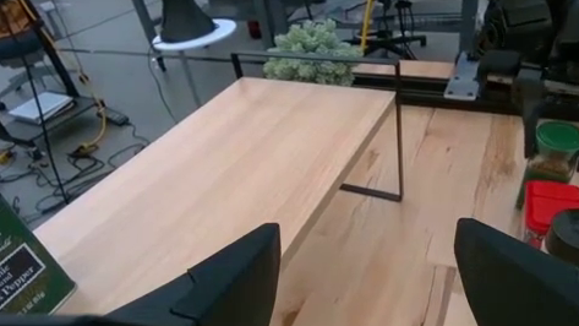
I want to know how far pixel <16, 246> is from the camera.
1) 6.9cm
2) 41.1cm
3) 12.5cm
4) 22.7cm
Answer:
4)
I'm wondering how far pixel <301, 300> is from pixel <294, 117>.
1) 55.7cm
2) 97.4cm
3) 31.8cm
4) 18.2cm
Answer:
4)
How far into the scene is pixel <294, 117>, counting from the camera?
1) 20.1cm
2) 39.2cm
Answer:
2)
